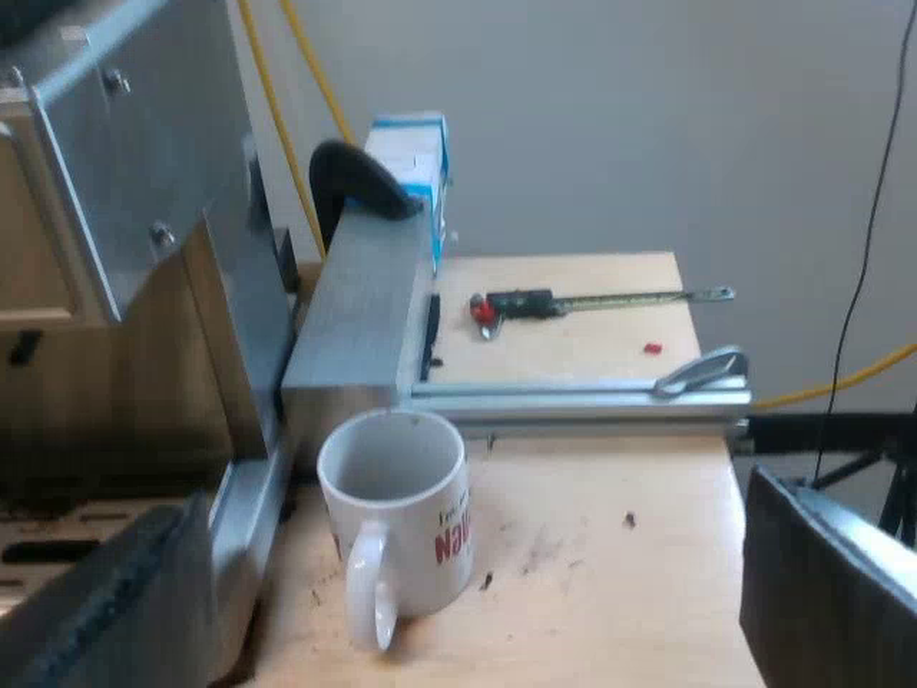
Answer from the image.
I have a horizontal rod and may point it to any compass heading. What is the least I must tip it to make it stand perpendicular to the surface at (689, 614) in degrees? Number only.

90

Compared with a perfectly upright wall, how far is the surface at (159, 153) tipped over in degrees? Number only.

1

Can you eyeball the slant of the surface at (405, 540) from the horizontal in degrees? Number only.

90

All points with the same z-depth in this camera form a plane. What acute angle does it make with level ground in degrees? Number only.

56

